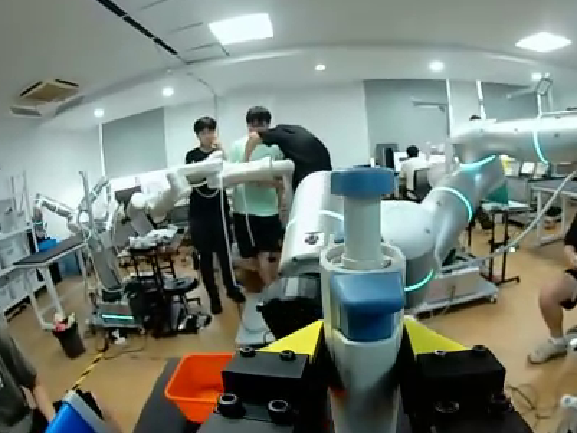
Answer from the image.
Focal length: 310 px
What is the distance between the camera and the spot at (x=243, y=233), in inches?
105.3 inches

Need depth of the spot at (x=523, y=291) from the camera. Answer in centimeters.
195.9 centimeters

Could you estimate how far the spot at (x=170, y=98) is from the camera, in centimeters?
464.7 centimeters

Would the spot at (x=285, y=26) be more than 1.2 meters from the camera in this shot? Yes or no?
yes

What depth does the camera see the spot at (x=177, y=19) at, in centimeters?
221.3 centimeters

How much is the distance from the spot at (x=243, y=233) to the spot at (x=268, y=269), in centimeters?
41.3 centimeters

